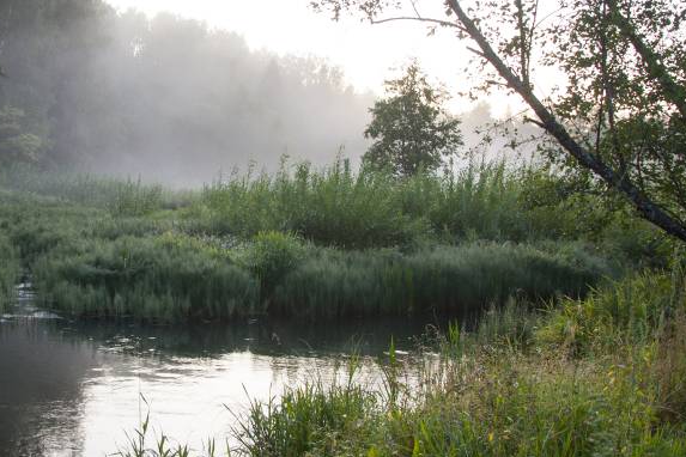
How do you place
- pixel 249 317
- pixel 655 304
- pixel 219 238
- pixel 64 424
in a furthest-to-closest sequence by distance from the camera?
pixel 219 238
pixel 249 317
pixel 655 304
pixel 64 424

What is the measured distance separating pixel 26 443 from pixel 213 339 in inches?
187

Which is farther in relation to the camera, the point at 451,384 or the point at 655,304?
the point at 655,304

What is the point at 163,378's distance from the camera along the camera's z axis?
9.22 metres

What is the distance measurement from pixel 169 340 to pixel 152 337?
26 cm

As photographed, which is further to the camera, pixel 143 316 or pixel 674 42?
pixel 143 316

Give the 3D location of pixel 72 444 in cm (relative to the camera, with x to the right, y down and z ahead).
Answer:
(-224, 179, 699)

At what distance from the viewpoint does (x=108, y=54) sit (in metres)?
62.5

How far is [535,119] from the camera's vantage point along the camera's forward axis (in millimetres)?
8217

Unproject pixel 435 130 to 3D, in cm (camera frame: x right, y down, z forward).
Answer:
(248, -267, 2362)

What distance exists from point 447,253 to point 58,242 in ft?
24.6

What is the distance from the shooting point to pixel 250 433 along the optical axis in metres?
6.32

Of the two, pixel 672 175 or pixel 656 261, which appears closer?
pixel 672 175

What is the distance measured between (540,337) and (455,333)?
1118mm

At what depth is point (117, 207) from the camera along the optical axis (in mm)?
24523

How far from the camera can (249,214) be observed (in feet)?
59.9

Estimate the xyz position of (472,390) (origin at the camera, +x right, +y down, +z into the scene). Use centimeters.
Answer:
(79, 100, 544)

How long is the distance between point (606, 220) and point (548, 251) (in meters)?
8.02

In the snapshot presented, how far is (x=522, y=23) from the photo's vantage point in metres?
8.12

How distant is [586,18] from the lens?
7.86 m

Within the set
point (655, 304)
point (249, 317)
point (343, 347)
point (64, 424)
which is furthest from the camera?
point (249, 317)

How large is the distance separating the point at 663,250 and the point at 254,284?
6.23m

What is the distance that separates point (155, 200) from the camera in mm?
25747
